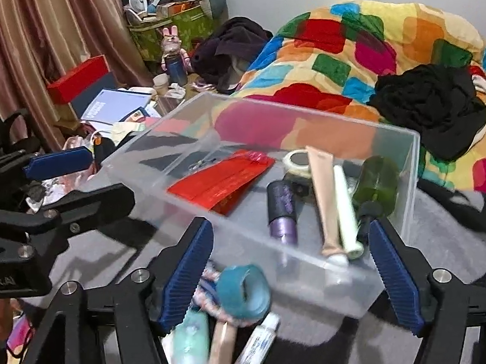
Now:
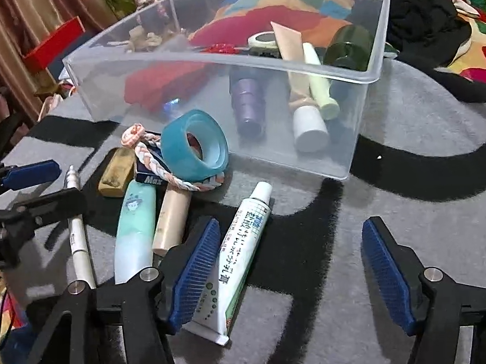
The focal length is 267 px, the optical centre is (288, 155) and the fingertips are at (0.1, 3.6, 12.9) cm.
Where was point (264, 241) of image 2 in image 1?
out of view
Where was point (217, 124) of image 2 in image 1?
[262, 273]
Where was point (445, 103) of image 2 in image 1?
[454, 239]
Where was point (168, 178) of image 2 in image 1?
[223, 317]
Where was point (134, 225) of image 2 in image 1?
[192, 347]
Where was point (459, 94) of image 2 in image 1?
[467, 223]
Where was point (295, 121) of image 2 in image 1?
[326, 268]
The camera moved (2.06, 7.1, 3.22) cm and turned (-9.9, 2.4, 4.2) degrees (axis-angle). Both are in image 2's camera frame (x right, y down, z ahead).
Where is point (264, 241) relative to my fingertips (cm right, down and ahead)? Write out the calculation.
In image 1: out of view, so can't triangulate
Depth by eye ≈ 13.0 cm
Right of the camera ≈ -1.2 cm
Down from the camera ≈ 4.4 cm
Offset = (right, down, depth) - fingertips = (-1.2, 4.4, 13.0) - (0.1, 3.6, 12.9) = (-1.3, 0.8, 0.1) cm
Is that point where the fingertips would close? yes
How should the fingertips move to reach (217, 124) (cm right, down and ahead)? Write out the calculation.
In image 1: (262, 273)
Lens distortion: too large to triangulate
Depth by eye ≈ 15.5 cm
Right of the camera ≈ -4.3 cm
Down from the camera ≈ -1.9 cm
Offset = (right, down, depth) - fingertips = (-4.3, -1.9, 15.5) - (0.1, 3.6, 12.9) = (-4.4, -5.5, 2.6) cm
Is that point where the fingertips would close? no
